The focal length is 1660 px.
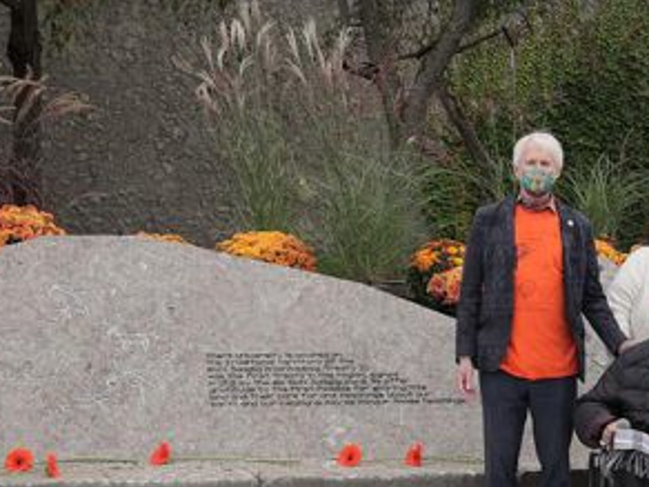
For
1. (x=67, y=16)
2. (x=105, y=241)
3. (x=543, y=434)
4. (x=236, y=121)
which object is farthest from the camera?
(x=67, y=16)

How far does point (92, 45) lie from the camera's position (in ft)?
48.6

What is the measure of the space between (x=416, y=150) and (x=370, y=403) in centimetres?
323

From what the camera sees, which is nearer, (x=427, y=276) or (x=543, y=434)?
(x=543, y=434)

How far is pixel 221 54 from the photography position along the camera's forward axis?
31.0ft

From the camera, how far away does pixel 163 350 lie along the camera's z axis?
721cm

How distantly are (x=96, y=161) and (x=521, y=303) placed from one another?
9217 millimetres

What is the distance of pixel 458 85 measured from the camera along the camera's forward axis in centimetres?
1247

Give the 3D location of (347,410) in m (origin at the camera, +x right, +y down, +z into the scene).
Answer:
(0.10, 0.72, 7.17)

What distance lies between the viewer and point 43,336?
7.17 metres

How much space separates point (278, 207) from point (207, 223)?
6.03 m

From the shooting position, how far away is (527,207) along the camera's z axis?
6.28 metres

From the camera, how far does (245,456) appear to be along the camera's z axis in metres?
6.87

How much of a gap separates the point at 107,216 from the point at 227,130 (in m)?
5.84

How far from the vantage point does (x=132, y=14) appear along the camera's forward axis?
1495 centimetres

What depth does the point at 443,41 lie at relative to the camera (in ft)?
39.0

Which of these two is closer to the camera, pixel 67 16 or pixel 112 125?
pixel 67 16

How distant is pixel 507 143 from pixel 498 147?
7 centimetres

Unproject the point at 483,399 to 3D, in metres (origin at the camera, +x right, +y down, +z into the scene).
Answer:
(0.60, 0.59, 6.22)

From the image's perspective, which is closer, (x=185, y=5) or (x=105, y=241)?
(x=105, y=241)

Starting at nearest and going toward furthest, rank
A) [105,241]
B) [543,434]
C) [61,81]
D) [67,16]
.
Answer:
[543,434]
[105,241]
[67,16]
[61,81]

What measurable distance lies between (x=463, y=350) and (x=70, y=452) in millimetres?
1720

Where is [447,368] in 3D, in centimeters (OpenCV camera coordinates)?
(55, 56, 738)
